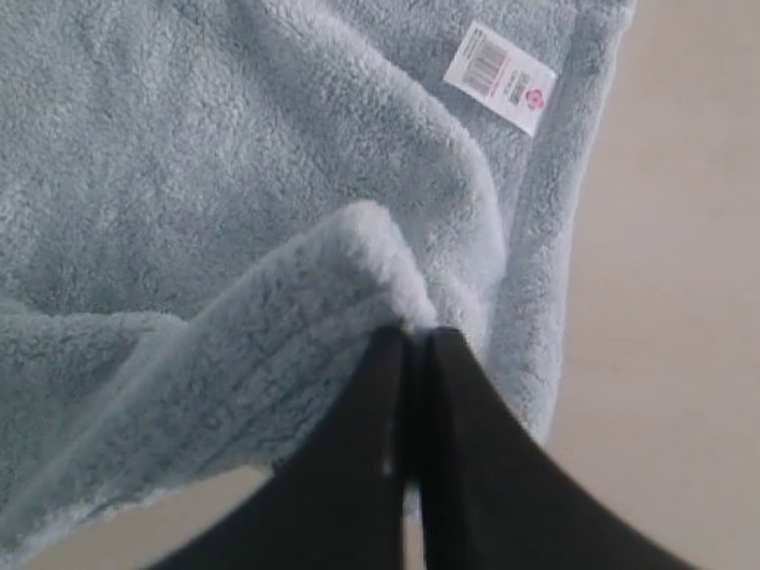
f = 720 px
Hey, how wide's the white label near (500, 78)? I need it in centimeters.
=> 3.0 cm
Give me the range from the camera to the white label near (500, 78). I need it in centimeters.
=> 31.8 cm
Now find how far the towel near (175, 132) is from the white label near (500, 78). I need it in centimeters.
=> 14.0 cm
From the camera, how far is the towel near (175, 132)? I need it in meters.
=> 0.299 m
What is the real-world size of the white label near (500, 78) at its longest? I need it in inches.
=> 1.8 in
